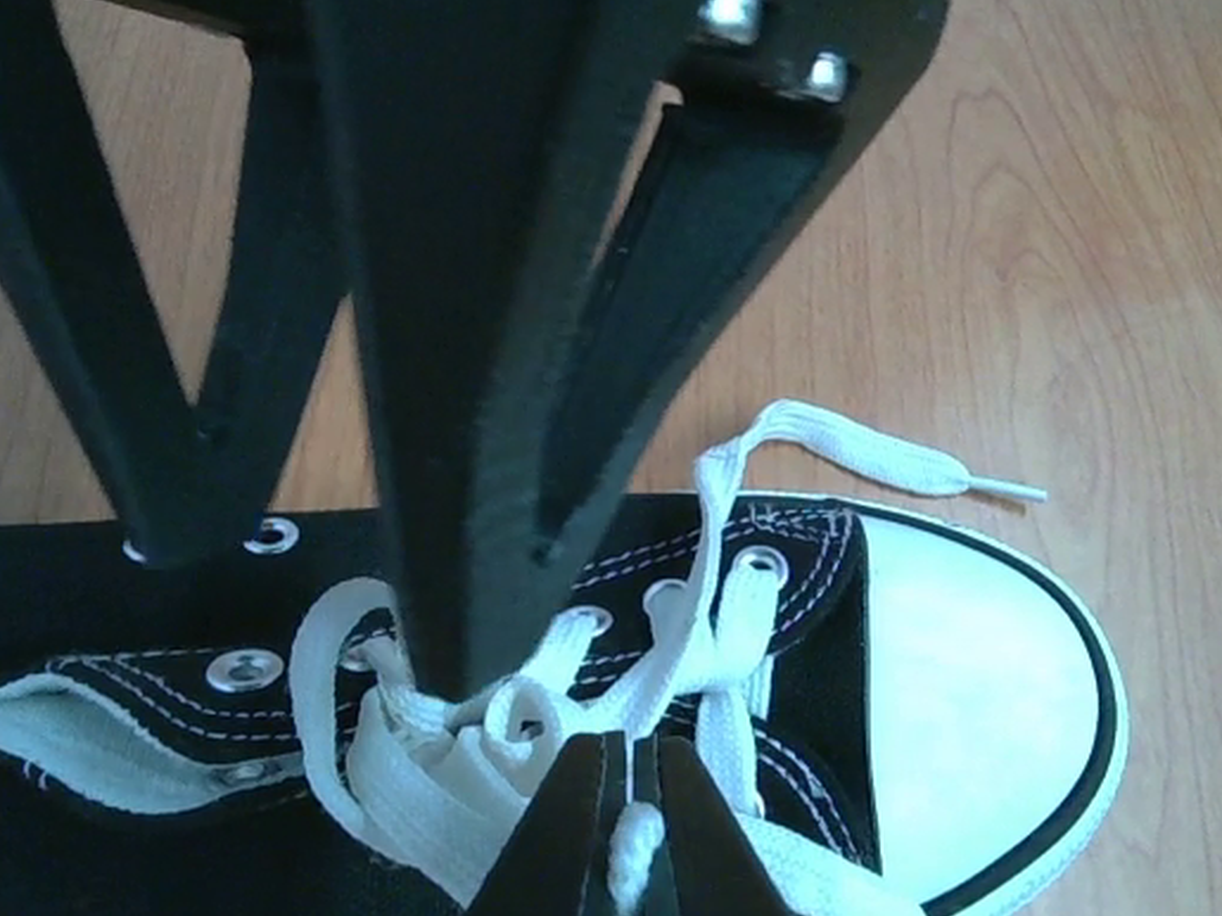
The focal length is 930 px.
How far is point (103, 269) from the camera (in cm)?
8.7
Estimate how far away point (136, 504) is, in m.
0.10
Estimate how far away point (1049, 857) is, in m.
0.15
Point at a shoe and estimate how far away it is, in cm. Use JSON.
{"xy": [895, 694], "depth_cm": 15.4}
